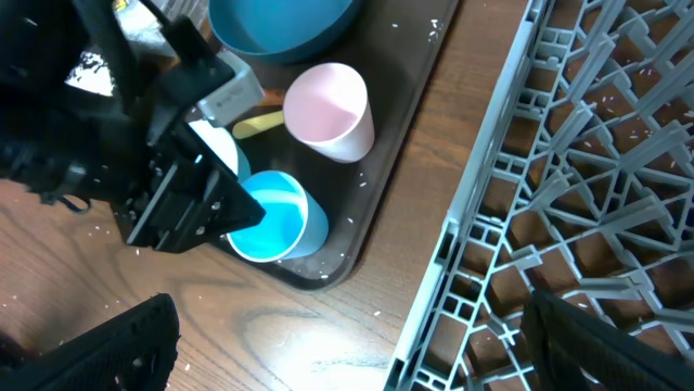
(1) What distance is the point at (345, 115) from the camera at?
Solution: From the lens, the point at (345, 115) is about 34.5 centimetres away.
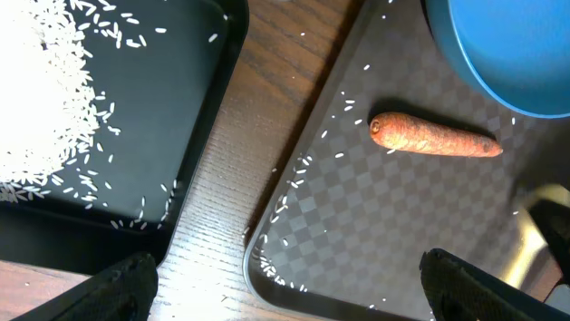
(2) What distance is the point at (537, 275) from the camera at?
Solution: From the lens, the point at (537, 275) is about 31.8 centimetres away.
